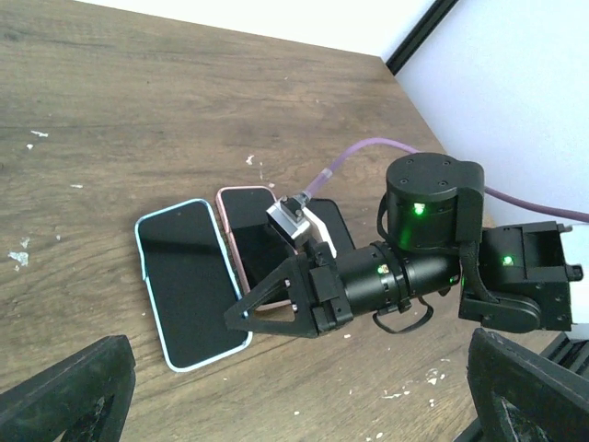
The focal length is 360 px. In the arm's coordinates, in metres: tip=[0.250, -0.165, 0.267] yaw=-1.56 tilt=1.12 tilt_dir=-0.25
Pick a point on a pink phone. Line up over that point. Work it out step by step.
Pink phone: at (259, 249)
Where the gripper would land: (148, 440)
Gap right in the image: about 0.075 m
Gap up in the image: about 0.188 m
Image right, in the arm's axes = (cos(yaw), sin(yaw)) = (cos(-1.56), sin(-1.56)) = (0.011, -1.000)
Image up, in the arm's axes = (-sin(yaw), cos(yaw)) = (1.000, 0.011)
Move = gap right * image right + gap up * image up = 0.075 * (0.011, -1.000) + 0.188 * (1.000, 0.011) = (0.189, -0.073) m
Goal = tip + move = (0.250, -0.165) + (0.189, -0.073) = (0.439, -0.238) m
Distance to move = sqrt(0.189^2 + (-0.073)^2) = 0.203 m
Lined up to begin with (within 0.02 m)? 0.203 >= 0.02, so no
